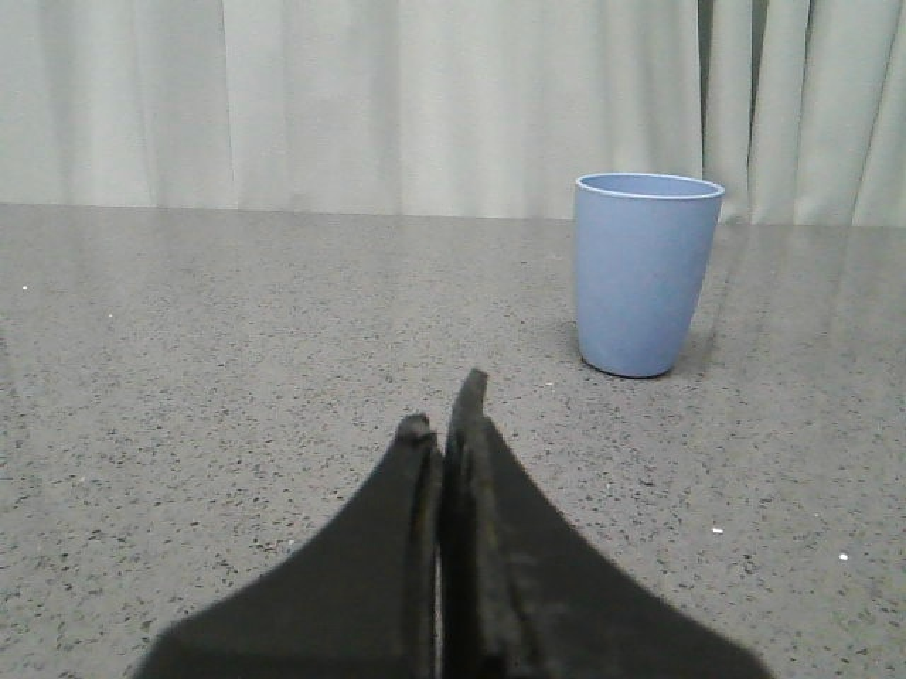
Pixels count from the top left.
estimated width of the blue cup seen at (644, 273): 6.8 centimetres.
the blue cup seen at (644, 273) maximum length: 12.2 centimetres.
camera-to-blue cup seen at (644, 273) distance: 36.3 centimetres.
